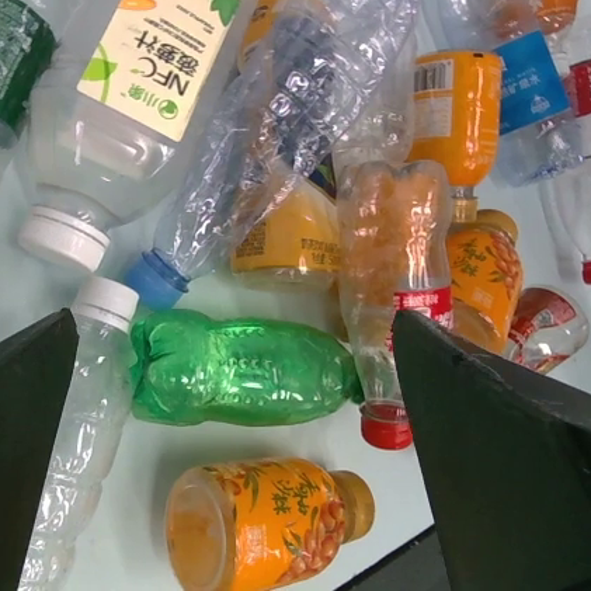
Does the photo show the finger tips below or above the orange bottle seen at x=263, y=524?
above
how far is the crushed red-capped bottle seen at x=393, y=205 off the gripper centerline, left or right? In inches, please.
3.3 in to the right
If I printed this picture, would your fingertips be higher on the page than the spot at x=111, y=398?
yes
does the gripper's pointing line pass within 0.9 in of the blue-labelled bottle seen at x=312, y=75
no
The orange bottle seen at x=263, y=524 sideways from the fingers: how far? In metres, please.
0.014 m to the right
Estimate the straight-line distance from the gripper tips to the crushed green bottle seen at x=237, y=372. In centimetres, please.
14.2 cm
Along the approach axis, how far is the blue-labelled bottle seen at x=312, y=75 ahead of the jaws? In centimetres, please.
17.0 cm
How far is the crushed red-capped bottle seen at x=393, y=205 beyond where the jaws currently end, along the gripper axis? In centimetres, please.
12.2 cm
